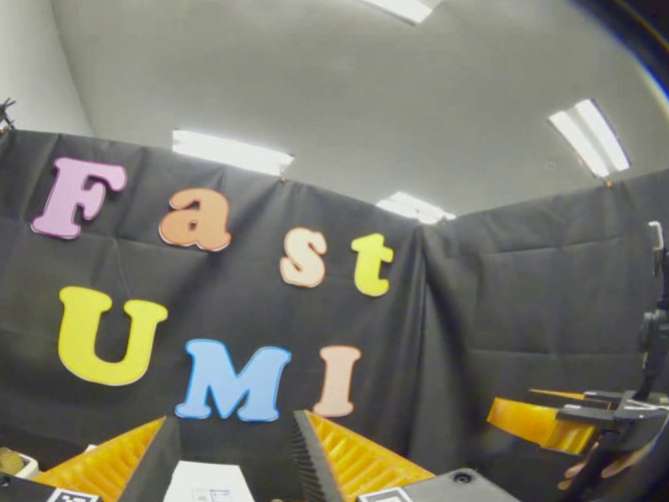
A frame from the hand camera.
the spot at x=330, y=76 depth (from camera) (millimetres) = 2386
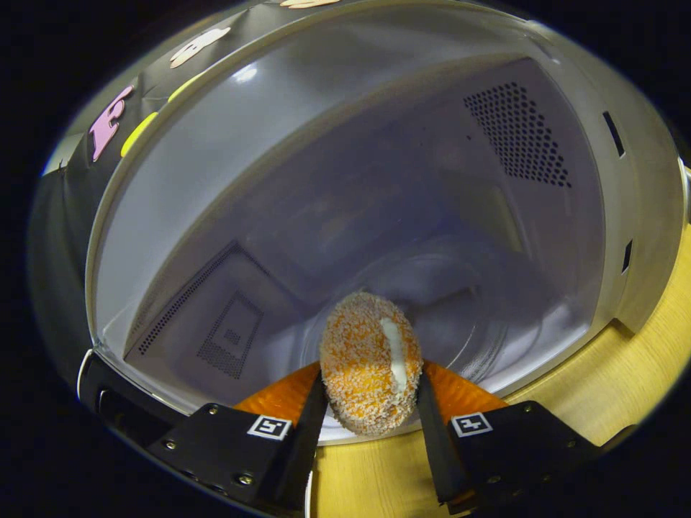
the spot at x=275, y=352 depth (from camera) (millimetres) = 243
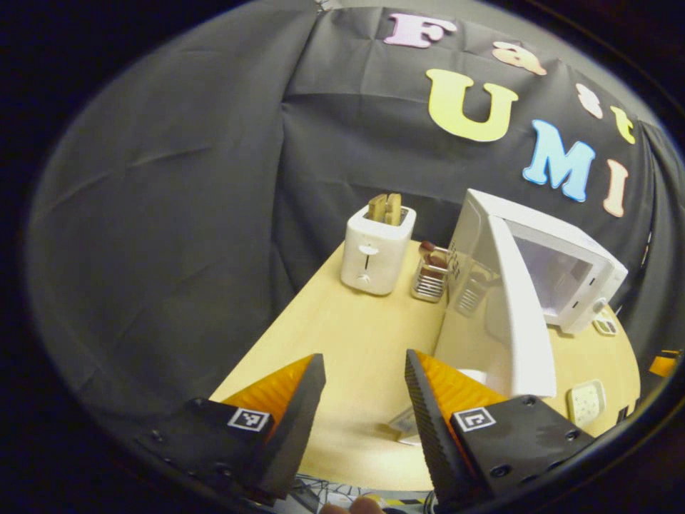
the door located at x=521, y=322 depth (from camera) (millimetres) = 126
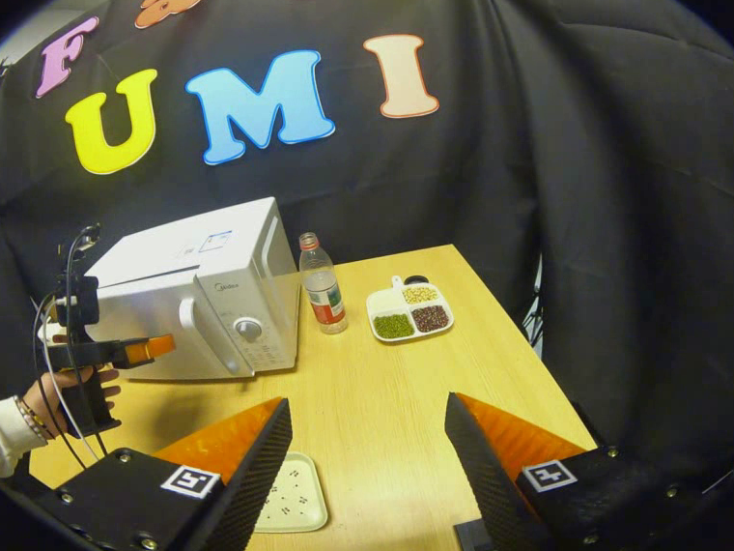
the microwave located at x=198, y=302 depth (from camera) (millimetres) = 399
